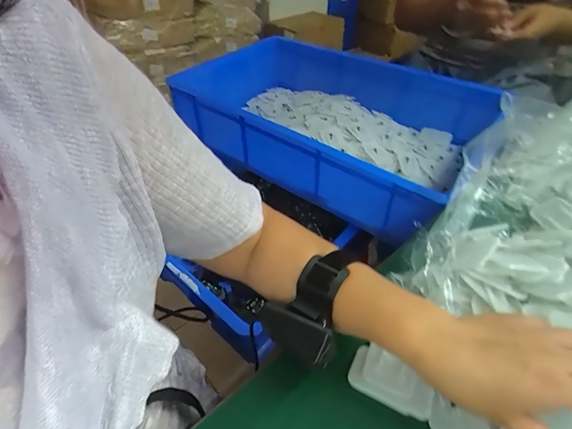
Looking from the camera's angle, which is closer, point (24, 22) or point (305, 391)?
point (24, 22)

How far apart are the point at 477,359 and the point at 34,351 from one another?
0.255 m

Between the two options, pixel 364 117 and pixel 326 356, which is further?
pixel 364 117

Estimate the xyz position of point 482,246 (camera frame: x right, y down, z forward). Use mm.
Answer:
(203, 33, 352)

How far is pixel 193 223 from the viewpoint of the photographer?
0.852 feet

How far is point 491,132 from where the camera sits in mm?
406

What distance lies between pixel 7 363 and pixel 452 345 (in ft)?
0.835

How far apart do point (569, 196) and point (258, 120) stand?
464 mm

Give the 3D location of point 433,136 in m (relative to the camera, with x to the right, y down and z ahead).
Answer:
(0.319, -0.170, 0.738)

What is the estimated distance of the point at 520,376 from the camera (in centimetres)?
21.9

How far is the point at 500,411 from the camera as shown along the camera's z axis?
0.222 meters

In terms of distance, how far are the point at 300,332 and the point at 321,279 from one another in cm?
4.7

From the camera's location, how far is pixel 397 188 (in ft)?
1.624

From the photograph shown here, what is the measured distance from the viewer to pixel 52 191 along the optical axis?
0.488ft

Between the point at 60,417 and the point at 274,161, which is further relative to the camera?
the point at 274,161

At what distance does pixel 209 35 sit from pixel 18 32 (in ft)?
5.746

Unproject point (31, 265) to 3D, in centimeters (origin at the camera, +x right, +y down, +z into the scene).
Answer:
(-10.5, 2.1, 14.1)

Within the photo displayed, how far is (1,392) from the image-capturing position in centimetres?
14.7

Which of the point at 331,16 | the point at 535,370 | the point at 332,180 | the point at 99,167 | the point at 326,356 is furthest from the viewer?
the point at 331,16

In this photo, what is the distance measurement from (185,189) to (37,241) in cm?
11.1

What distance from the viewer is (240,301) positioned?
2.148 ft

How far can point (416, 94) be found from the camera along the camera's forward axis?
0.713m

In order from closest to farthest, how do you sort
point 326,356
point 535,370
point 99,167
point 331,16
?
point 99,167 → point 535,370 → point 326,356 → point 331,16
